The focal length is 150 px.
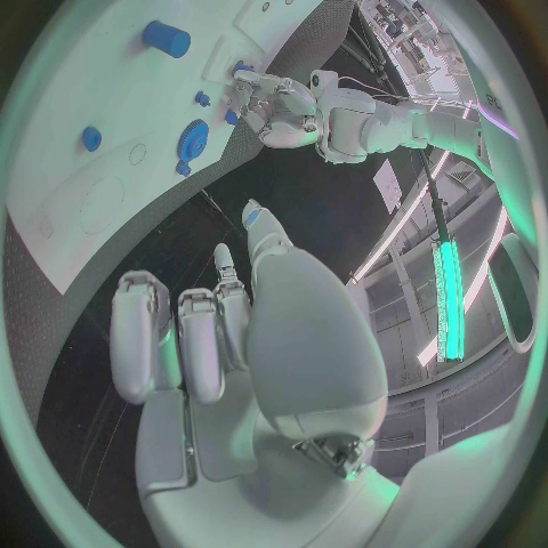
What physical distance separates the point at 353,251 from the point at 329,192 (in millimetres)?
408

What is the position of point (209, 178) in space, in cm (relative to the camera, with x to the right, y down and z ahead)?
(-16.9, -21.6, 38.5)

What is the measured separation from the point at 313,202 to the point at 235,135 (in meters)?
0.751

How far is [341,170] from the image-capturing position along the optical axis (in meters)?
0.903

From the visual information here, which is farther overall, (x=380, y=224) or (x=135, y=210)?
(x=380, y=224)

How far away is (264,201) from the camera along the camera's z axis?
3.152 feet

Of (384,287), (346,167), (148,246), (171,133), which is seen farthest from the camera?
(384,287)

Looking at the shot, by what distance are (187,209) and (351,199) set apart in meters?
1.071

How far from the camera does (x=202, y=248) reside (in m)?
0.799

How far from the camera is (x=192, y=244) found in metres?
0.762

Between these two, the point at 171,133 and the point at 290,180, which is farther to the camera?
the point at 290,180

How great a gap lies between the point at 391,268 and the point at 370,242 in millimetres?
1979

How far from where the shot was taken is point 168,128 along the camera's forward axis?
0.135 meters

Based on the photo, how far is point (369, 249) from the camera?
106.2cm

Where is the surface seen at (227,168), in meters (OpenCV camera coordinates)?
(-0.139, -0.284, 0.459)

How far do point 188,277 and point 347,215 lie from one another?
1.073 metres

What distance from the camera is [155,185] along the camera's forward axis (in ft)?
0.615

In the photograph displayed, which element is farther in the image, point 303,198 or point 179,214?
point 303,198

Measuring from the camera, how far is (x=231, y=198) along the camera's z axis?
931mm

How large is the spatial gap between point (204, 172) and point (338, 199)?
927mm

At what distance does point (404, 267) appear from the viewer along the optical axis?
6.293 feet

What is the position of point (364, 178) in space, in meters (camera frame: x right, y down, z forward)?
(0.696, -0.556, 0.912)

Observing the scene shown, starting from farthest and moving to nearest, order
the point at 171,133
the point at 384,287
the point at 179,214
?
the point at 384,287, the point at 179,214, the point at 171,133
